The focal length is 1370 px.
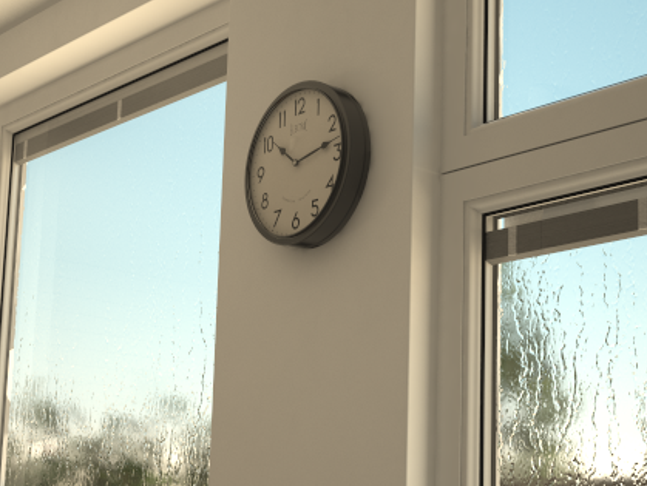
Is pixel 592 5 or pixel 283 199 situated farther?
pixel 283 199

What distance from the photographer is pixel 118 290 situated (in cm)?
399

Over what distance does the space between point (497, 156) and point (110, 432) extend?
1.65m

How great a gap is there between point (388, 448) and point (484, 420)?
7.9 inches

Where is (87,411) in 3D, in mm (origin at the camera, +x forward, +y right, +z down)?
(4013, -690, 493)

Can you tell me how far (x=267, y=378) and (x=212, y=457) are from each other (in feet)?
0.86

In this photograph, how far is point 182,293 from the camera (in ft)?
12.2

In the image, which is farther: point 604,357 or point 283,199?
point 283,199

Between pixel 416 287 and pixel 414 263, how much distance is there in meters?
0.05

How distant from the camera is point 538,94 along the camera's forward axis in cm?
276

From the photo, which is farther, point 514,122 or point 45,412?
point 45,412

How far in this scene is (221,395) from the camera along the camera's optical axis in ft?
10.5

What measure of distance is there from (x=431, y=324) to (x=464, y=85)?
20.0 inches

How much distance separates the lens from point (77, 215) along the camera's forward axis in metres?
4.25

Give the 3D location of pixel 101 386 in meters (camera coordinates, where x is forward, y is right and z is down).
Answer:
(3.97, -0.64, 0.42)

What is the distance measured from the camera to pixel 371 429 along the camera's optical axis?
2790 mm

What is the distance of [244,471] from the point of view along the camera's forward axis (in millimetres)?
3095

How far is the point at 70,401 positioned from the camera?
4.10 metres

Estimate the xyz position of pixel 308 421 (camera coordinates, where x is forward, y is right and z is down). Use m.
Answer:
(2.95, -0.03, 0.39)

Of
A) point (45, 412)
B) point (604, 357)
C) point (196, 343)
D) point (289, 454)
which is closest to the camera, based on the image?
point (604, 357)

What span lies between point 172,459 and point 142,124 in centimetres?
101

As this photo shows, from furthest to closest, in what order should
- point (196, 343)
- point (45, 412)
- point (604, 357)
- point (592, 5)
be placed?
1. point (45, 412)
2. point (196, 343)
3. point (592, 5)
4. point (604, 357)

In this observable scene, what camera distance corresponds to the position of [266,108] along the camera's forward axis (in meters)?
3.27
